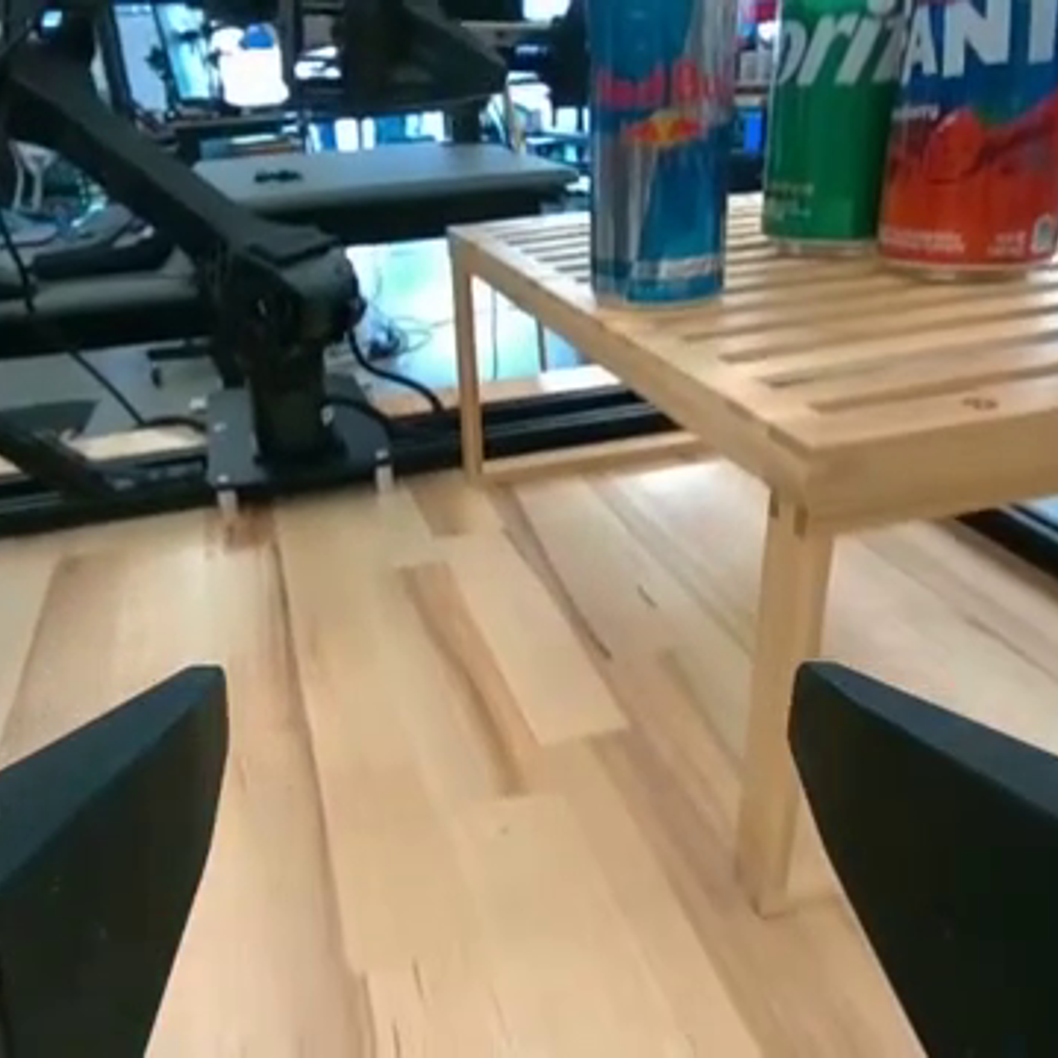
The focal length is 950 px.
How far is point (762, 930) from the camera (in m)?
0.307
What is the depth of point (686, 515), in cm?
58.0
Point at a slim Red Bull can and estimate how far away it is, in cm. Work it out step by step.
Pixel: (668, 77)
Edge pixels: (592, 152), (730, 152)
Apparent size = 730 - 592 = 138 px
Physical size: about 5.0 cm
Distance = focal length * physical size / apparent size = 950 * 5.0 / 138 = 34.4 cm
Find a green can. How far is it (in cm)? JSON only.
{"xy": [839, 42], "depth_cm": 38.6}
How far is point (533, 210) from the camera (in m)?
1.030
